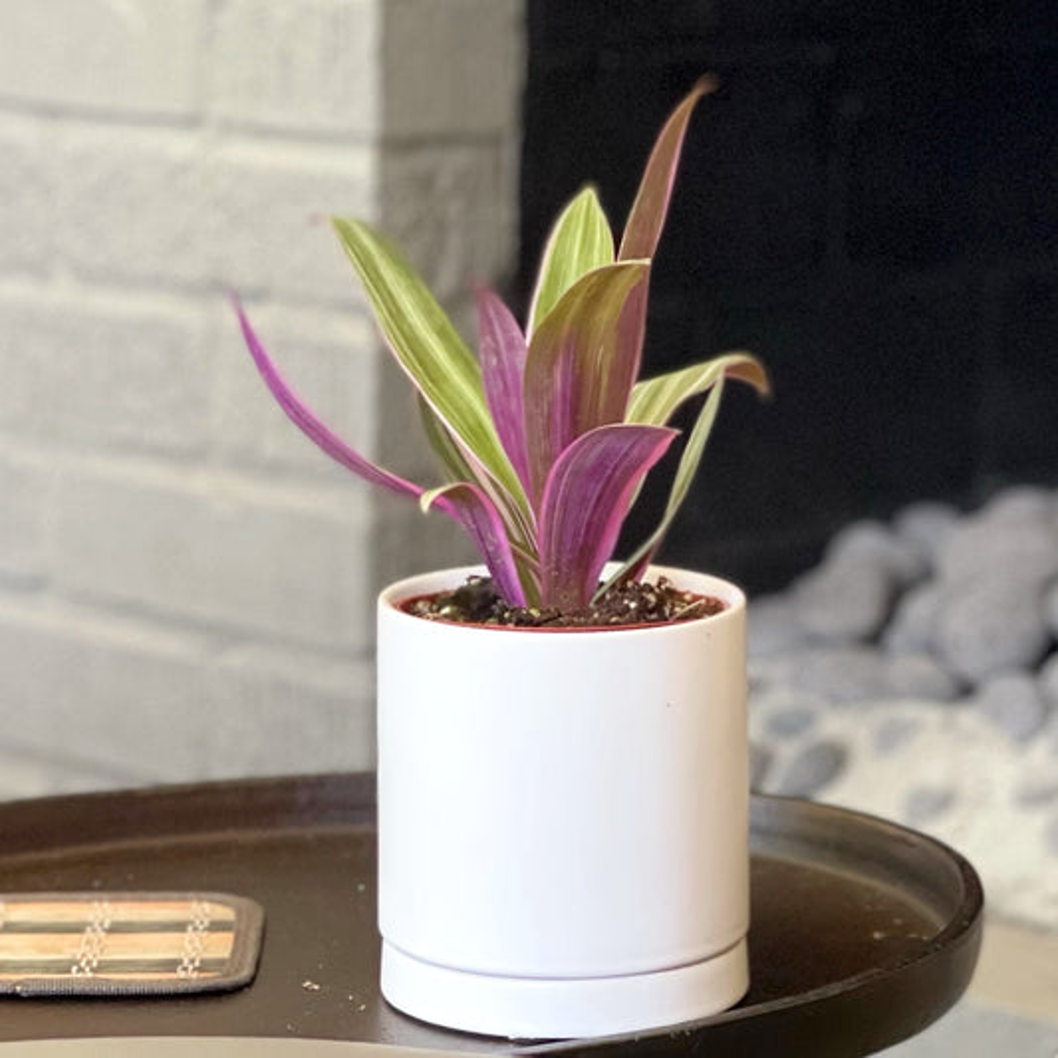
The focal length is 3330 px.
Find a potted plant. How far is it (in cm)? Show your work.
Pixel: (554, 661)
Opposite edges: (562, 217), (570, 1035)
Size in the image = √((570 − 562)² + (1035 − 217)²) = 818 px
True size ≈ 25.9 cm
Depth = focal length × true size / size in the image = 3330 × 25.9 / 818 = 105.4 cm
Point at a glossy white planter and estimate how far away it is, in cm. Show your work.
Pixel: (562, 820)
Opposite edges: (554, 634), (570, 1035)
Size in the image = √((570 − 554)² + (1035 − 634)²) = 401 px
True size ≈ 12.6 cm
Depth = focal length × true size / size in the image = 3330 × 12.6 / 401 = 104.6 cm
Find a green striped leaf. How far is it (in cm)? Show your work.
Pixel: (427, 346)
Opposite edges: (344, 219), (523, 503)
Size in the image = √((523 − 344)² + (503 − 219)²) = 336 px
True size ≈ 11.1 cm
Depth = focal length × true size / size in the image = 3330 × 11.1 / 336 = 110.0 cm
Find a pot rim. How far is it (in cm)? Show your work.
Pixel: (461, 574)
Opposite edges: (378, 598), (743, 602)
Size in the image = √((743 − 378)² + (602 − 598)²) = 365 px
True size ≈ 12.1 cm
Depth = focal length × true size / size in the image = 3330 × 12.1 / 365 = 110.4 cm
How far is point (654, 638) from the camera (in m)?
1.039
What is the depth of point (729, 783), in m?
1.073
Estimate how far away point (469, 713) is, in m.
1.044
